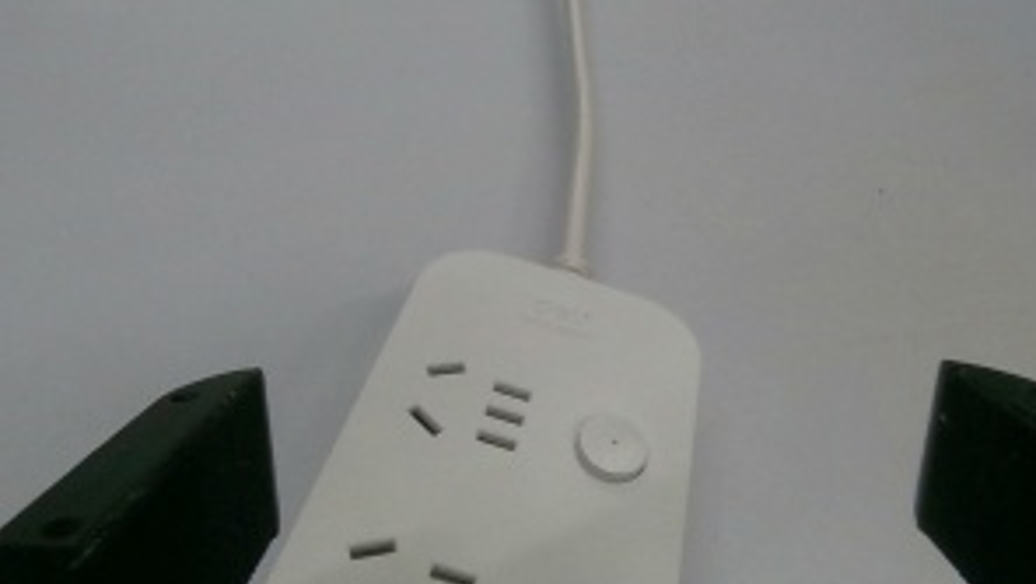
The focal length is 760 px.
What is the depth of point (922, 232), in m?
0.278
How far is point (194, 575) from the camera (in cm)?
7.9
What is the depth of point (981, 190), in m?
0.306
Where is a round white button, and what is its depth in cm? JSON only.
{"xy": [607, 438], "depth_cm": 15.0}
